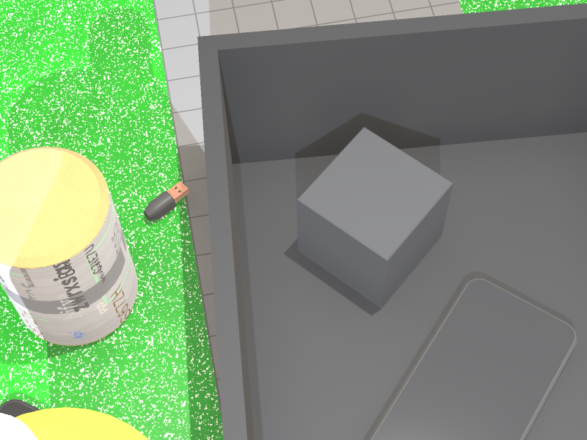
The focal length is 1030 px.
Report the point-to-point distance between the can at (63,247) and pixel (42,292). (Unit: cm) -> Best guess: 3.9 centimeters.
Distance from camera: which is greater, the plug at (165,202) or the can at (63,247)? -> The plug, by depth.
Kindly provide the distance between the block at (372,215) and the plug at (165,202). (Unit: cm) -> 14.4 centimeters
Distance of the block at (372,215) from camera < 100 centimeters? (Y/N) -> Y
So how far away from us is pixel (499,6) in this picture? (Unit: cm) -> Estimated at 74.3 centimeters.
